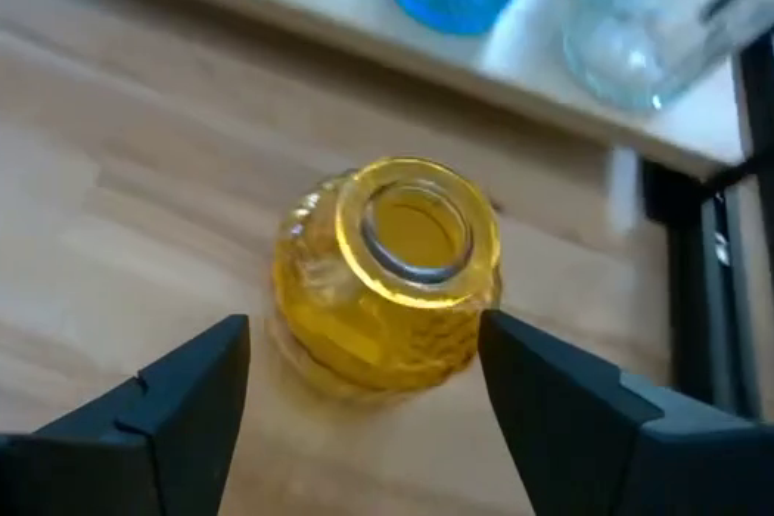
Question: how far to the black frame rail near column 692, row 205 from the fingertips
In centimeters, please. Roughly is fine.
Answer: 21 cm

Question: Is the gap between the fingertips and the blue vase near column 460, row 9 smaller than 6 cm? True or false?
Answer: False

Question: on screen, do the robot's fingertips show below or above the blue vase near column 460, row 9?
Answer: Below

